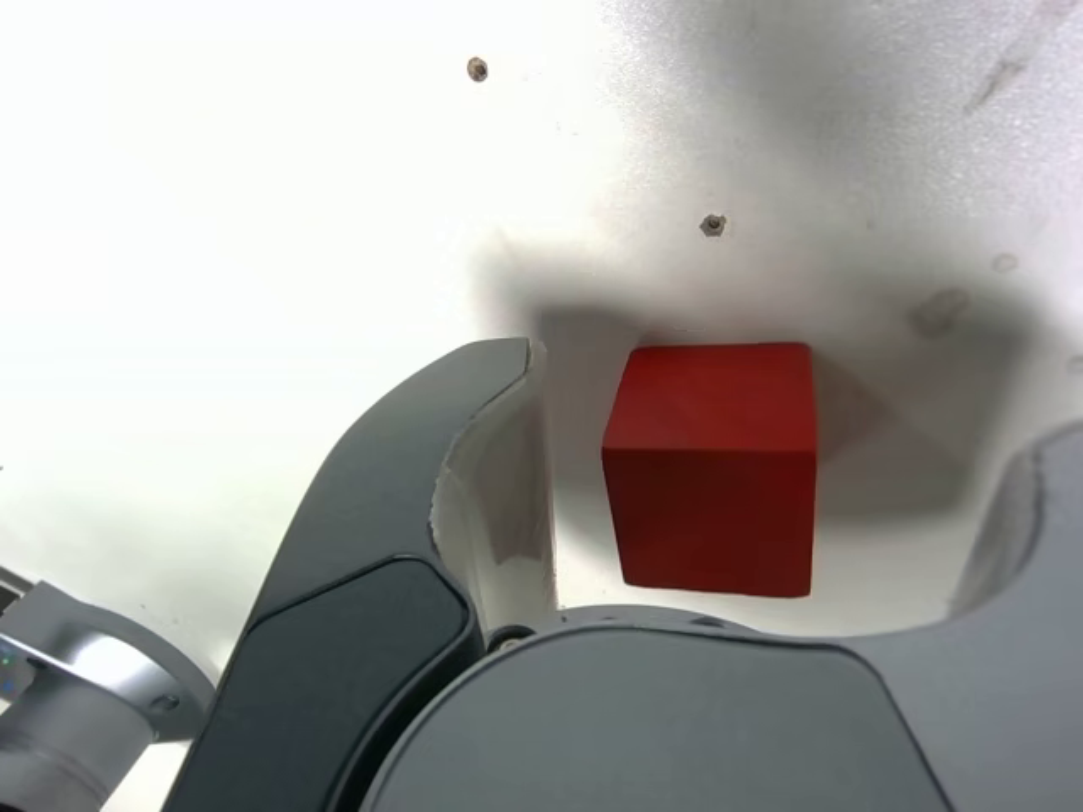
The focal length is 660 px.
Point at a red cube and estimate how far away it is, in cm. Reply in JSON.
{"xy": [711, 466], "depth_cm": 11.9}
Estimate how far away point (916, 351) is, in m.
0.14
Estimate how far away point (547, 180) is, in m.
0.14
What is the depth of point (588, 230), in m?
0.14
